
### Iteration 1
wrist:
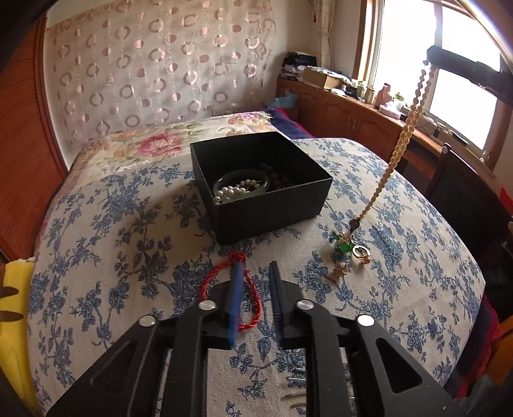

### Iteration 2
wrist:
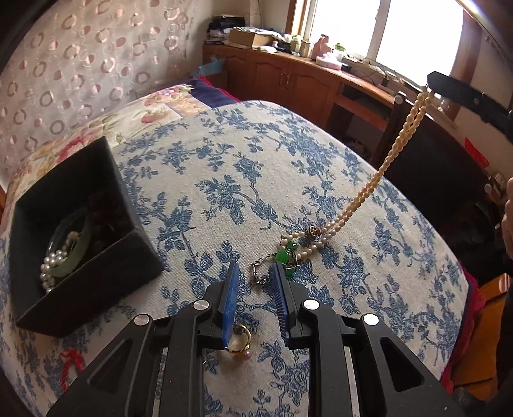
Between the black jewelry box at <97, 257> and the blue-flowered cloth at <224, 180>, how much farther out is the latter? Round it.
5 inches
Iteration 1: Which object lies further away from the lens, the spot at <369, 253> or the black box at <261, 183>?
the black box at <261, 183>
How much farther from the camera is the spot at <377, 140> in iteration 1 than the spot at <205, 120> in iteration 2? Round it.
34 inches
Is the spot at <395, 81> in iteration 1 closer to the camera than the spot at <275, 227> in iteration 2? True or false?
false
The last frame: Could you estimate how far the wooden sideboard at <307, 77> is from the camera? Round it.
39 inches
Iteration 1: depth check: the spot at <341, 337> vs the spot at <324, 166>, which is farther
the spot at <324, 166>
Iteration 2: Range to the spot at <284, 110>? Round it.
12 inches
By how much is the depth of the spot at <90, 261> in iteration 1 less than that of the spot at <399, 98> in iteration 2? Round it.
10 inches
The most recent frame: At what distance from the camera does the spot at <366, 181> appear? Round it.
9 inches
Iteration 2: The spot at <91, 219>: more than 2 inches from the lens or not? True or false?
true
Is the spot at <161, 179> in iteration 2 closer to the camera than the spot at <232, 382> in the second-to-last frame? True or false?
false
